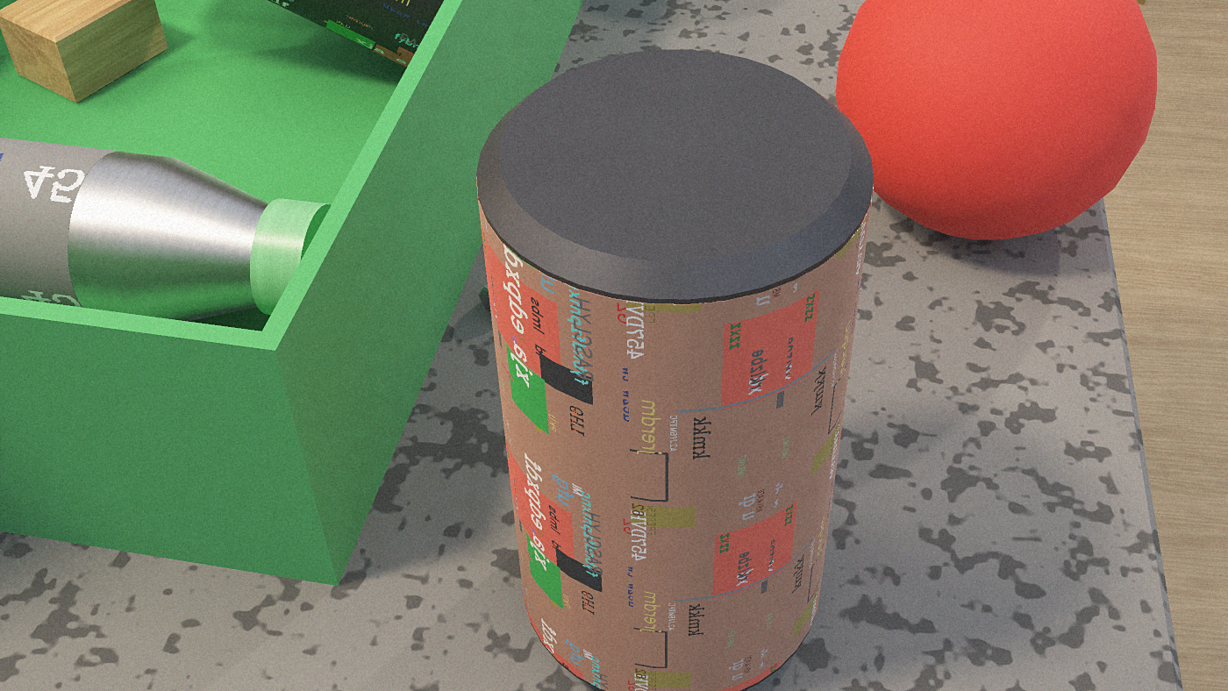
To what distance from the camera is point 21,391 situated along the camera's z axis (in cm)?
29.5

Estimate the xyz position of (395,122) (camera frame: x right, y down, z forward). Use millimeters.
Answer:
(-49, -50, 322)

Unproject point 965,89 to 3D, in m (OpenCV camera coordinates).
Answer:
(0.087, -0.063, 0.351)

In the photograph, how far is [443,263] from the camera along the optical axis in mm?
372

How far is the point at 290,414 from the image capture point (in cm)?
28.2

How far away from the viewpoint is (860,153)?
235 millimetres

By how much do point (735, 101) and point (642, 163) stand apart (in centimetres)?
2.3

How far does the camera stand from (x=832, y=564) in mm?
323

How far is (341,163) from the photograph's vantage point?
16.94 inches

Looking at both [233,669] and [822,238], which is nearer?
[822,238]

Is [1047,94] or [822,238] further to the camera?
[1047,94]

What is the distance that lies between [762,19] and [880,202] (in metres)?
0.104

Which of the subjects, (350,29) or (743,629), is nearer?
(743,629)

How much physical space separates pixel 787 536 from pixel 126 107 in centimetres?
28.8

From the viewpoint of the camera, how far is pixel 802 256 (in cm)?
21.8

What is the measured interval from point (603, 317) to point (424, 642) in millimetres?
122

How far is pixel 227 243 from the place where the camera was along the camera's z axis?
35.2 cm

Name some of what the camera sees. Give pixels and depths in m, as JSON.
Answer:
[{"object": "can", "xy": [673, 358], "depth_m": 0.223}]
